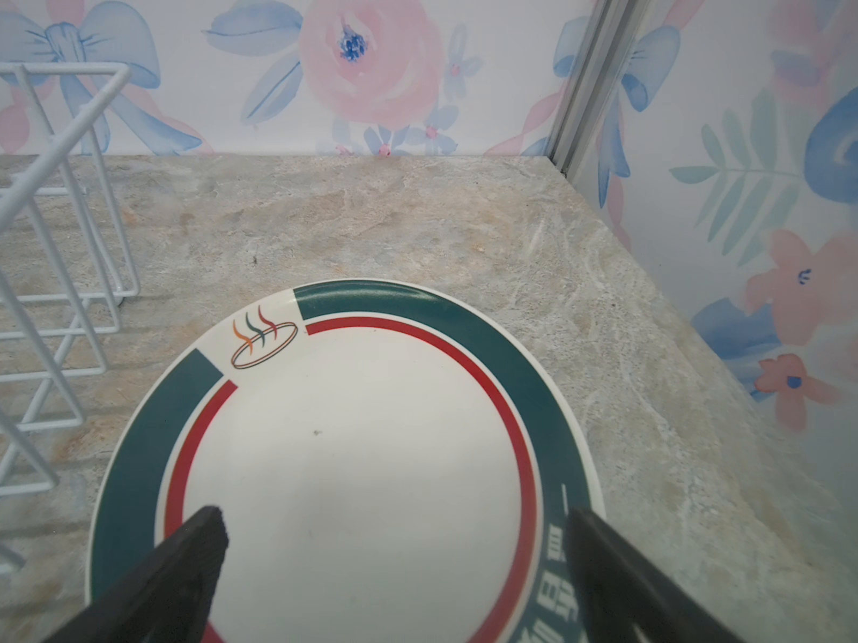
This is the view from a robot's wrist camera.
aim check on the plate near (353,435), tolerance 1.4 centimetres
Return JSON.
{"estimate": false}
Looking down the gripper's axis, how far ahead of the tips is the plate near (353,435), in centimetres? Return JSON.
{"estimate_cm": 5.8}
